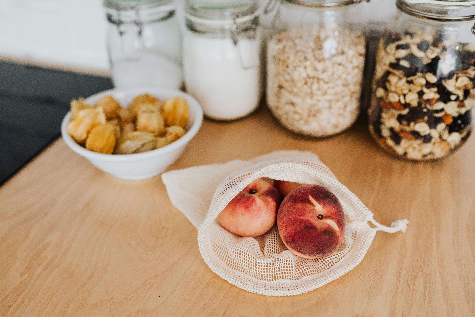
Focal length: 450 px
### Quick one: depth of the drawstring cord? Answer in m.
0.470 m.

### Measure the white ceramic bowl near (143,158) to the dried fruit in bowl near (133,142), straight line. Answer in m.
0.028 m.

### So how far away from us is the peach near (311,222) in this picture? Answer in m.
0.407 m.

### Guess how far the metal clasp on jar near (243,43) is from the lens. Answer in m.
0.585 m.

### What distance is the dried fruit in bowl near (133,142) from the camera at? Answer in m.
0.515 m.

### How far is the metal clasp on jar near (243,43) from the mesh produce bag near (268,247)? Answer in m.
0.280 m.

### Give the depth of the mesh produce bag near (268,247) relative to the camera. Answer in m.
0.441 m.

